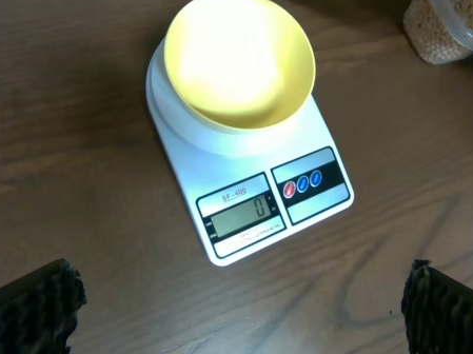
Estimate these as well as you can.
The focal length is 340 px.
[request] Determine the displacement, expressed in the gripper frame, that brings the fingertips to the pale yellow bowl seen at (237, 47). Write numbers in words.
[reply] one centimetre left; three centimetres up; twenty-five centimetres forward
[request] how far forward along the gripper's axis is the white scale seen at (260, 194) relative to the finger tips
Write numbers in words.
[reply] nineteen centimetres
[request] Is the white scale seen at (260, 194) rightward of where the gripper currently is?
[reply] yep
